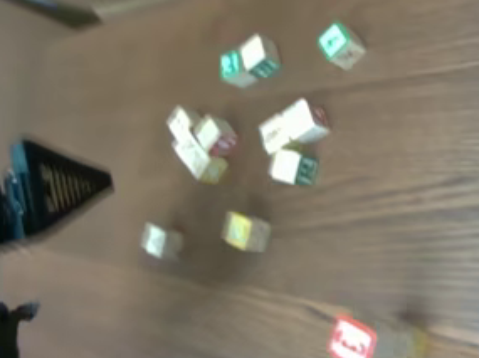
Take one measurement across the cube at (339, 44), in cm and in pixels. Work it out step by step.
Actual size: about 4.3 cm
Edges: (325, 31), (356, 61)
Size in pixels = sqrt((356 - 325)^2 + (61 - 31)^2) = 43 px
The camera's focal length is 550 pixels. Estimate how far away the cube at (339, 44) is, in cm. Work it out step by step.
Depth = focal length * actual size / size in pixels = 550 * 4.3 / 43 = 55.0 cm
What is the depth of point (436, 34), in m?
0.495
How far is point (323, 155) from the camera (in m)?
0.546
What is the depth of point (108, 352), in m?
0.694
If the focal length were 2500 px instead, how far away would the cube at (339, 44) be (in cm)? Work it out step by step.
Depth = focal length * actual size / size in pixels = 2500 * 4.3 / 43 = 250.0 cm
